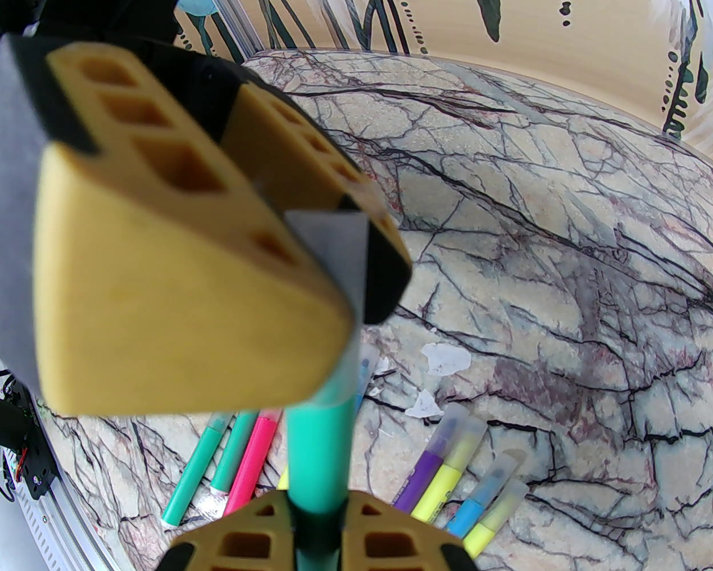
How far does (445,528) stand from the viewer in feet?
0.645

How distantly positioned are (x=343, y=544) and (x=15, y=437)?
47.7cm

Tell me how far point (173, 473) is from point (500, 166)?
40.1cm

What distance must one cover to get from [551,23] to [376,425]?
0.480m

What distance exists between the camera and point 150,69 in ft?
0.242

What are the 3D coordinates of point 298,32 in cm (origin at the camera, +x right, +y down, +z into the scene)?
(-9.6, -47.8, 59.1)

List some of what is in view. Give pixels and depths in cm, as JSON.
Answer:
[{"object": "green pen", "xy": [319, 445], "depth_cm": 6.8}]

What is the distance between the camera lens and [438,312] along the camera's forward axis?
27.9 centimetres

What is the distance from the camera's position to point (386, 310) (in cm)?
7.9

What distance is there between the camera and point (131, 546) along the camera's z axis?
0.229m

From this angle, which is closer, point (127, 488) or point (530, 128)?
point (127, 488)

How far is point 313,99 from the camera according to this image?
471 mm

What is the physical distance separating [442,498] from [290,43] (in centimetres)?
76.5

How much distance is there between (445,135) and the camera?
0.372 meters

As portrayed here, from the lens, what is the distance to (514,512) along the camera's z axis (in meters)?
0.195

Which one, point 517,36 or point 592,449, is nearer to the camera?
point 592,449

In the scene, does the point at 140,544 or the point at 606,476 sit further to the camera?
the point at 140,544

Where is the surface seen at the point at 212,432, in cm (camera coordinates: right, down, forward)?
(-10.8, 11.3, 26.1)
